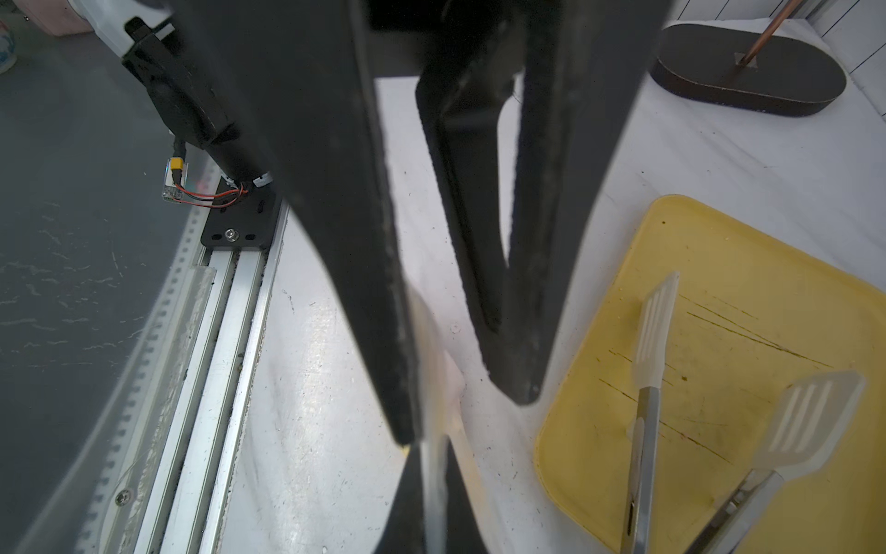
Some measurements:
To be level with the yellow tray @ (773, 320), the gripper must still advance 17 centimeters.
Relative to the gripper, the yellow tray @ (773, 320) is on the right.
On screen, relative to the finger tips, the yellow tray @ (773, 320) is higher.
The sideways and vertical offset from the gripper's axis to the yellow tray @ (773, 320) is 31 centimeters right and 7 centimeters down.
